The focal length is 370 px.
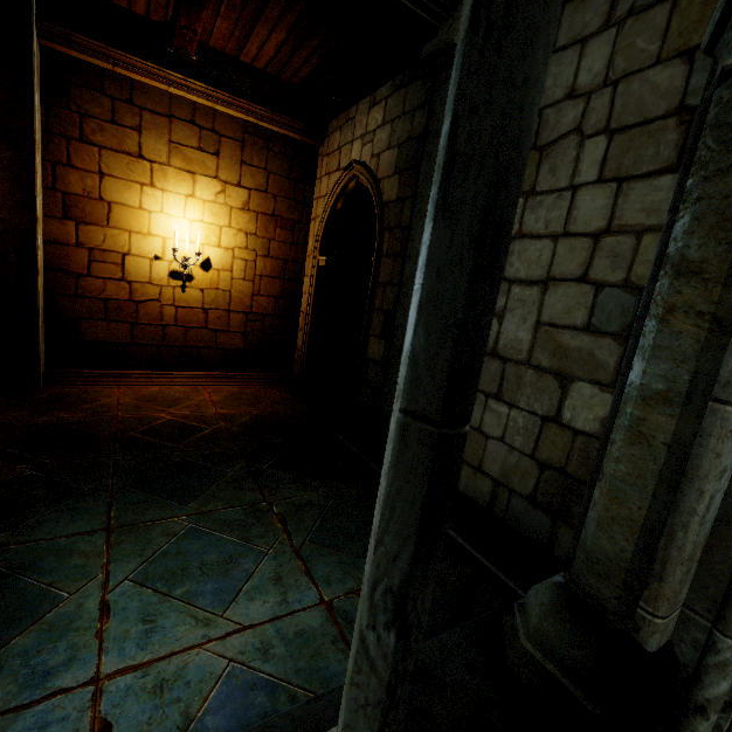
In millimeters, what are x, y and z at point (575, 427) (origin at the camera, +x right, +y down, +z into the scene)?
(1627, 478, 2910)

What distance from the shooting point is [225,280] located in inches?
261

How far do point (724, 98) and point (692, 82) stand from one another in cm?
198

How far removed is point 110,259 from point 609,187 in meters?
6.44

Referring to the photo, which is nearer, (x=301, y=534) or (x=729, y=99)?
(x=729, y=99)

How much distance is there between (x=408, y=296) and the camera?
4.34 metres

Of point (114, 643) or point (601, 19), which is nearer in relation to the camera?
point (114, 643)

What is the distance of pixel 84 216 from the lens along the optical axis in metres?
5.46

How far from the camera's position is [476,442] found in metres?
3.71

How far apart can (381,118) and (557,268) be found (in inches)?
144

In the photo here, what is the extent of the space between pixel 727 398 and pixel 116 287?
6998 mm

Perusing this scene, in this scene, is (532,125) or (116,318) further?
(116,318)

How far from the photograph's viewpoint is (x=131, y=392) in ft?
19.0

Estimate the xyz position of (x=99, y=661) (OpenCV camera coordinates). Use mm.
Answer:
(-1374, 1528, 1912)

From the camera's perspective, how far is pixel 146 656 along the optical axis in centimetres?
197

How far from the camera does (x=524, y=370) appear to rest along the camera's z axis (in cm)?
330

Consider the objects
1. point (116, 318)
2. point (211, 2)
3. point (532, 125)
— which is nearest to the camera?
point (532, 125)

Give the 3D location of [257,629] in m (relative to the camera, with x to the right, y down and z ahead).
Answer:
(-0.65, 1.58, 2.22)

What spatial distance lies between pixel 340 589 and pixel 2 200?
6124 millimetres

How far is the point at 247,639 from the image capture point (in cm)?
215

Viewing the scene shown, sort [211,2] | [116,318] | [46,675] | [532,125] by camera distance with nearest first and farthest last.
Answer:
1. [532,125]
2. [46,675]
3. [211,2]
4. [116,318]

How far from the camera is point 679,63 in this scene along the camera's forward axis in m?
2.42

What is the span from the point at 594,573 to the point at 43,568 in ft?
10.3
